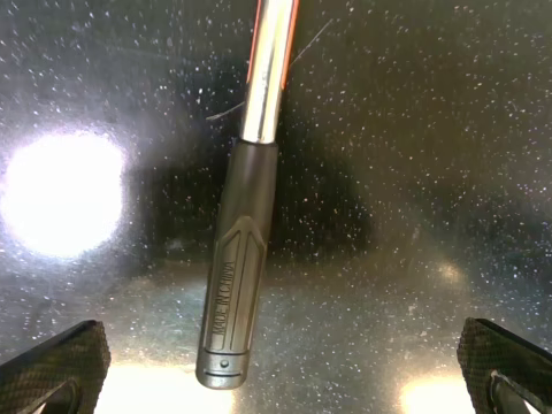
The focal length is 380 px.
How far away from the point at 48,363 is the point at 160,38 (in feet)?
0.271

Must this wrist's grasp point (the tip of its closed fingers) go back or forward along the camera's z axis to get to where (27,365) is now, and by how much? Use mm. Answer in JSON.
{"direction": "back", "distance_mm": 26}

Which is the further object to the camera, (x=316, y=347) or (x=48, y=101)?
(x=316, y=347)

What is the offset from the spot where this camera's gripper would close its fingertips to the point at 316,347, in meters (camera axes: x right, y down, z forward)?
(0.012, 0.019, 0.035)

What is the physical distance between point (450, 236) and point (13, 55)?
141mm

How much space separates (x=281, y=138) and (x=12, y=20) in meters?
0.076

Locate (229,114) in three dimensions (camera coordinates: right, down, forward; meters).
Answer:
(-0.013, -0.027, 0.110)

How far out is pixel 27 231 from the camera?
0.368 feet

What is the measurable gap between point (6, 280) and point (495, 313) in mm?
167

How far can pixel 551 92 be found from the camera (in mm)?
119

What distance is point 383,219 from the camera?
12.4cm

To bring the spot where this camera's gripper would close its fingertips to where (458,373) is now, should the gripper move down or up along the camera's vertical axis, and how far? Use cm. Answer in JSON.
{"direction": "down", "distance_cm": 3.4}

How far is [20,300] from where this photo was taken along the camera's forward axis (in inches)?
4.62

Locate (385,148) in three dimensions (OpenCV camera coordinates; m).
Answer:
(0.035, -0.018, 0.117)

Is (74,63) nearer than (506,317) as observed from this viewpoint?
Yes

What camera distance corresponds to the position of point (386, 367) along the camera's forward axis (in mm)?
140

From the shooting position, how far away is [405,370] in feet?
0.463

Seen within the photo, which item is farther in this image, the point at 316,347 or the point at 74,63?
the point at 316,347

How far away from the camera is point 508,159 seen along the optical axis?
0.123m

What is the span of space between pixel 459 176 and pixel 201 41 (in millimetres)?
90

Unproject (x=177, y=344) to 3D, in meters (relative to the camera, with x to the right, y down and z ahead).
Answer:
(-0.033, 0.046, 0.127)

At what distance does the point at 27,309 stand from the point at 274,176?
0.290 ft

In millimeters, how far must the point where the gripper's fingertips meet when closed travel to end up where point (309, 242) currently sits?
32

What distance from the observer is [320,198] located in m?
0.119

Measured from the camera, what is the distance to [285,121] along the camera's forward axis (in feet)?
0.367
